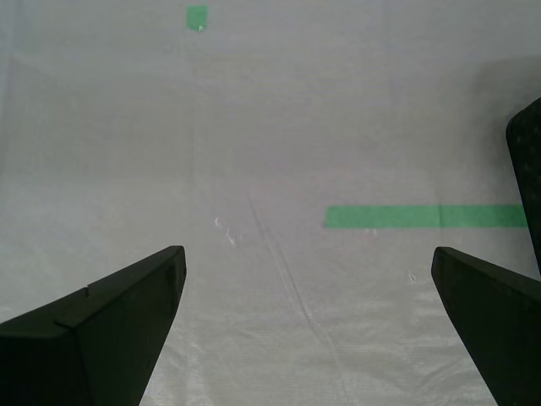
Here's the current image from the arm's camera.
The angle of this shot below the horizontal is 80 degrees.
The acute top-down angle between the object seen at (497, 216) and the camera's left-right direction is 0 degrees.
